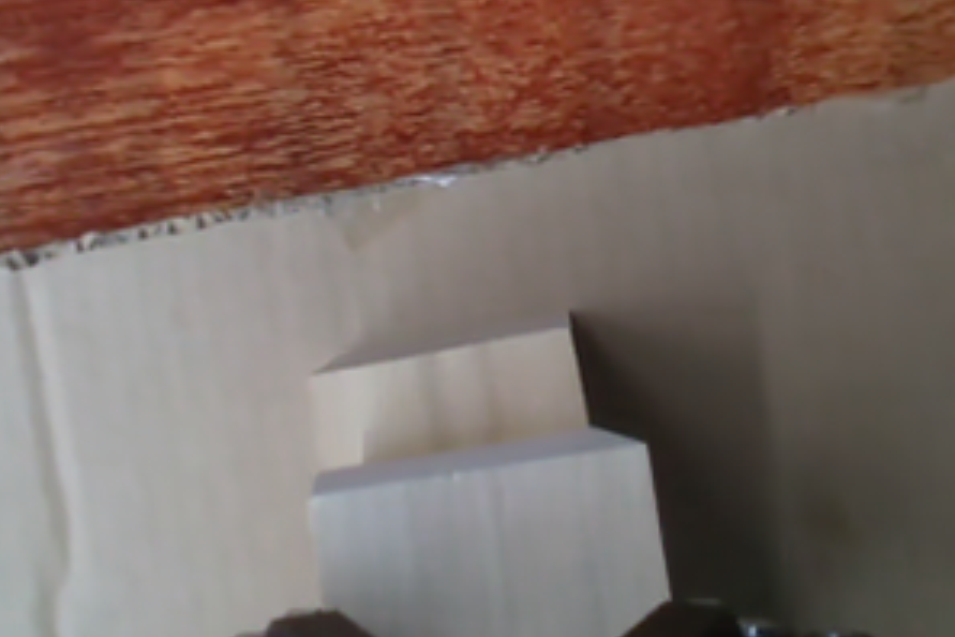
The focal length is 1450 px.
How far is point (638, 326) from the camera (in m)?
0.370
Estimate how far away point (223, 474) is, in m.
0.370
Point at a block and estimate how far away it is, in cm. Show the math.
Position in the image: (422, 400)
Edge pixels: (317, 417), (577, 373)
Span in the image = √((577 - 317)² + (417 - 373)²) = 264 px
Real span ≈ 5.6 cm
Distance = focal length · real span / span in the image = 1450 · 5.6 / 264 = 30.8 cm
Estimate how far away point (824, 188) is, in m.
0.370
